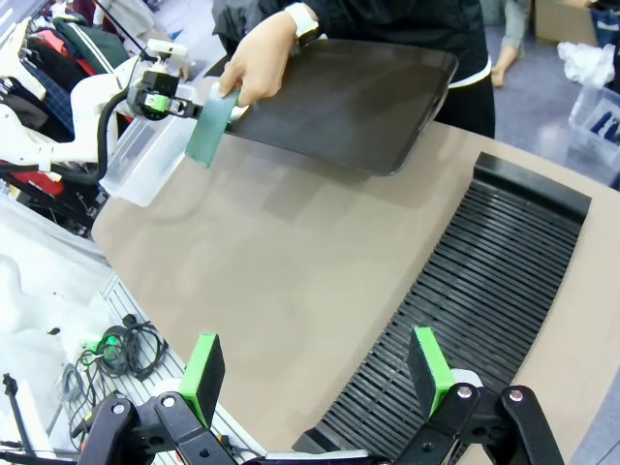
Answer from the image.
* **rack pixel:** (465, 310)
